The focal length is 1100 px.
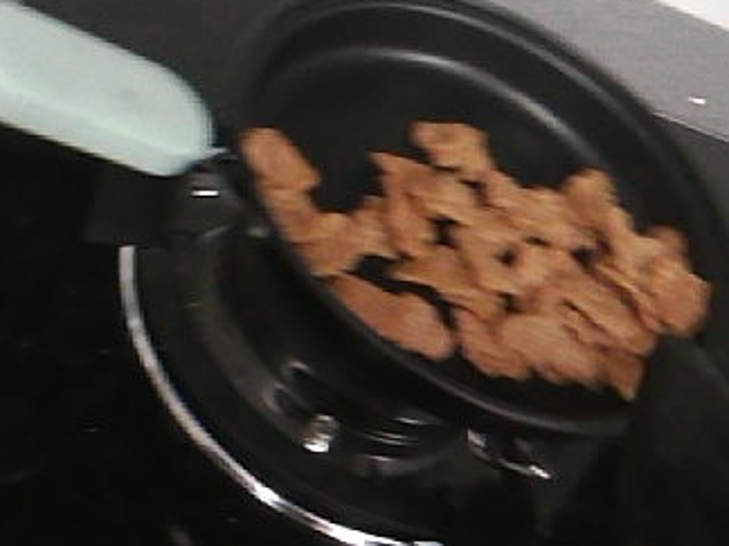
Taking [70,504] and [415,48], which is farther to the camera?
[415,48]

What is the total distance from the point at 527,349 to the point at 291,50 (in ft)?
0.38

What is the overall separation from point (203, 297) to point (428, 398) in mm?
98

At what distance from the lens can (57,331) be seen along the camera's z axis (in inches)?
13.24

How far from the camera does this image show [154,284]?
1.125 ft

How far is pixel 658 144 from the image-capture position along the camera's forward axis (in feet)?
1.23

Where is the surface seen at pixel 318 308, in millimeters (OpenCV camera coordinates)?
(-12, 9, 277)

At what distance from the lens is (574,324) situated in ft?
1.05

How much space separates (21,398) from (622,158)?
0.21 meters

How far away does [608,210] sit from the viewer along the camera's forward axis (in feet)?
1.15

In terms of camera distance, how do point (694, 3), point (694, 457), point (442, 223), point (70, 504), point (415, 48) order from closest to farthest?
1. point (694, 457)
2. point (70, 504)
3. point (442, 223)
4. point (415, 48)
5. point (694, 3)

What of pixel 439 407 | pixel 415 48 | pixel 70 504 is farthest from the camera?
pixel 415 48

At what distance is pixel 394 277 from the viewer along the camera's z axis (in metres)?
0.31

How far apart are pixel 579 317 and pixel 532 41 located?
0.11 meters

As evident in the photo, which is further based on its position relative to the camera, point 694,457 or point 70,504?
point 70,504

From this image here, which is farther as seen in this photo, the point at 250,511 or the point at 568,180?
the point at 568,180

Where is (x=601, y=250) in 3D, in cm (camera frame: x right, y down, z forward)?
(7.4, -0.7, 34.7)

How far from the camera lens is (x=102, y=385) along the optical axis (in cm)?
33.2

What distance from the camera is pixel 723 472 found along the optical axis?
0.308 feet

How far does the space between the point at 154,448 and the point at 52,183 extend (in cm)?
10.1

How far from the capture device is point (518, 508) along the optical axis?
0.37 m

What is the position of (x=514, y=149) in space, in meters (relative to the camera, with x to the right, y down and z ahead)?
(0.051, -0.042, 0.378)

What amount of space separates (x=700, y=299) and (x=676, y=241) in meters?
0.03
